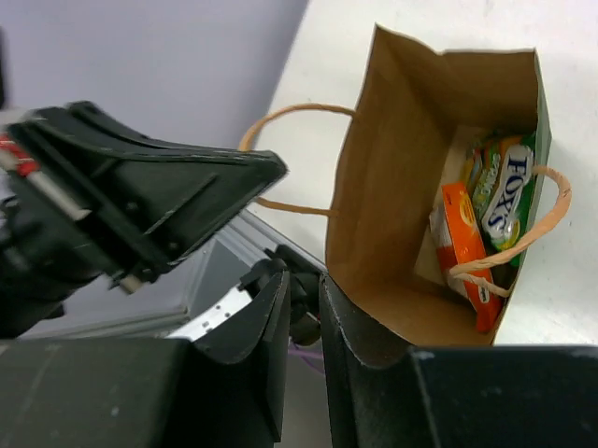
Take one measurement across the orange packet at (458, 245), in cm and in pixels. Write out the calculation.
Real span ≈ 14.5 cm
Opposite edges: (442, 190), (485, 332)
Apparent span = √((485 − 442)² + (332 − 190)²) = 148 px
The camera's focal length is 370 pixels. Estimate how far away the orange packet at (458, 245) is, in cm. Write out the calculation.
Distance from the camera = focal length × real span ÷ apparent span = 370 × 14.5 ÷ 148 = 36.2 cm
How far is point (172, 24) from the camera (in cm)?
53.1
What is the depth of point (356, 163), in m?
0.298
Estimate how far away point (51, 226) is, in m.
0.176
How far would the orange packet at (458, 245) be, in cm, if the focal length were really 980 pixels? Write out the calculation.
Distance from the camera = focal length × real span ÷ apparent span = 980 × 14.5 ÷ 148 = 96.0 cm
